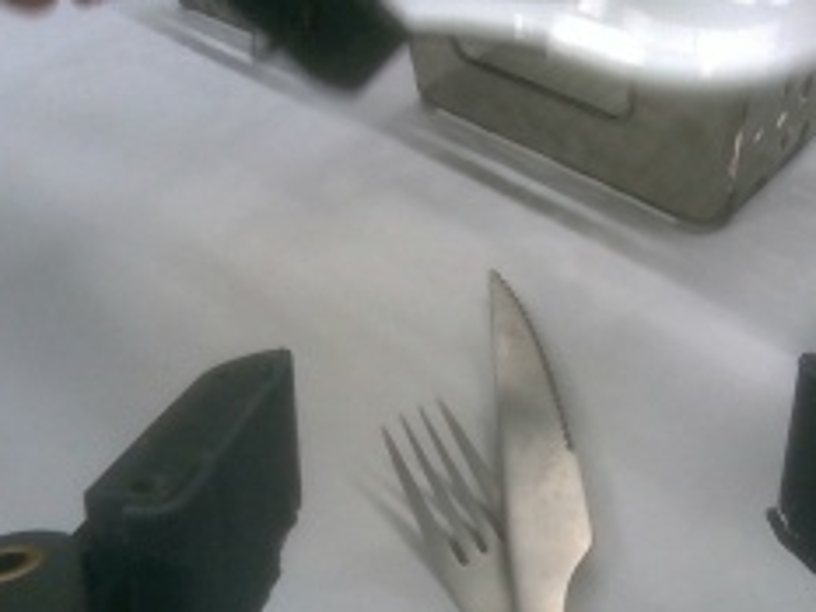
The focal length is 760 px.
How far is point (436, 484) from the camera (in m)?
0.207
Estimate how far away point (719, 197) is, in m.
0.247
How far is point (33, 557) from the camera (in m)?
0.066
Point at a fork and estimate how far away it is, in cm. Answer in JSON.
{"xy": [460, 519], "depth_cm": 19.8}
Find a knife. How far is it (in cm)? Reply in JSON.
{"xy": [548, 522], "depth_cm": 18.1}
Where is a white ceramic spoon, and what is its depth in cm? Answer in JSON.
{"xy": [737, 22], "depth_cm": 15.3}
